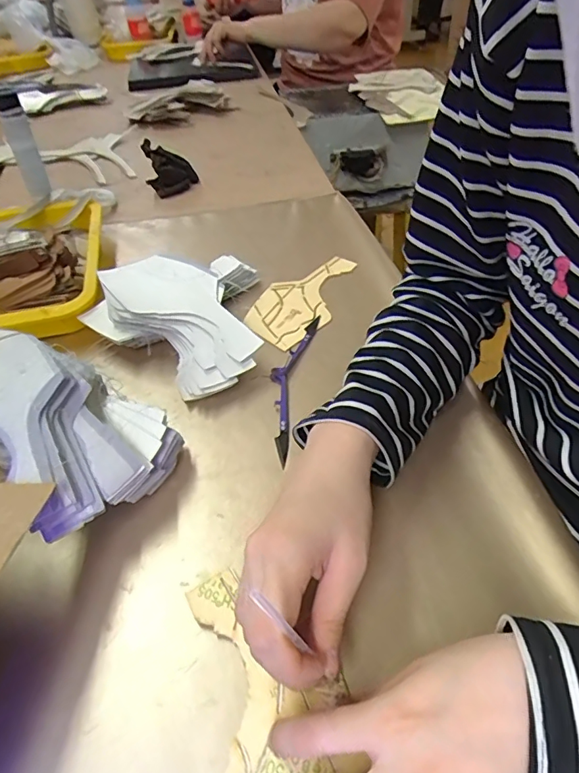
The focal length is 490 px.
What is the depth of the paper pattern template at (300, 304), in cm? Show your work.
Edges: (256, 334), (356, 263)
True size ≈ 13.4 cm
Apparent size = √((356 - 256)² + (334 - 263)²) = 123 px
Depth = focal length · true size / apparent size = 490 · 13.4 / 123 = 53.4 cm
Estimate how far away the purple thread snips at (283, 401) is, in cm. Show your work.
Edges: (318, 316), (282, 468)
True size ≈ 14.2 cm
Apparent size = √((318 - 282)² + (468 - 316)²) = 156 px
Depth = focal length · true size / apparent size = 490 · 14.2 / 156 = 44.6 cm
